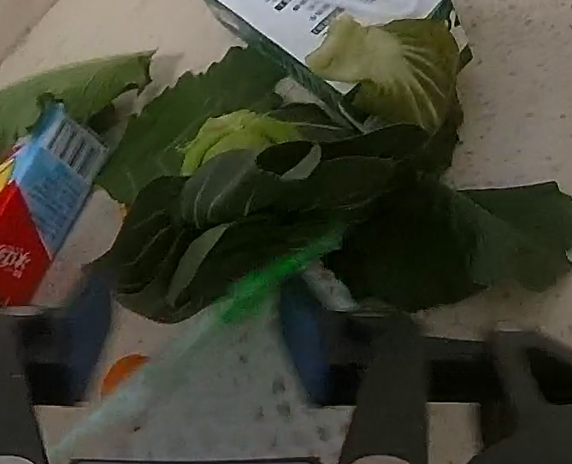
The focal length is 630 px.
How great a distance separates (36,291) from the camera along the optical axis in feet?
0.94

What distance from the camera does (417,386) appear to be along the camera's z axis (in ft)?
0.26

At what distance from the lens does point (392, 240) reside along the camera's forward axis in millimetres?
205

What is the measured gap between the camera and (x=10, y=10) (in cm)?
40.5

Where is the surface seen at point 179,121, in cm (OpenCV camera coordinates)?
(-5.0, -5.2, 30.0)

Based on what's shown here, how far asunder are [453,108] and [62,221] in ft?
0.60

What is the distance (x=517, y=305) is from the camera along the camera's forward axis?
0.19 meters

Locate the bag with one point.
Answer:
[233, 302]

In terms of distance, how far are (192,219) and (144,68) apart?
15.4 cm

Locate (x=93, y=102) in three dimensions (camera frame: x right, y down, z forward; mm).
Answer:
(-89, -60, 285)

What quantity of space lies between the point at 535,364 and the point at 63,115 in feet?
0.81

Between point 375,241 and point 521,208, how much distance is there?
4.8 centimetres

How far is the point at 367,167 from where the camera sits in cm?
18.1

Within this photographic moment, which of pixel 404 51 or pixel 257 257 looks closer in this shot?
pixel 257 257

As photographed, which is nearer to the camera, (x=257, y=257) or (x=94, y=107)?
(x=257, y=257)

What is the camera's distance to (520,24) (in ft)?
0.80

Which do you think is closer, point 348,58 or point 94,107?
point 348,58

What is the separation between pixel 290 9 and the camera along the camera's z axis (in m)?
0.24
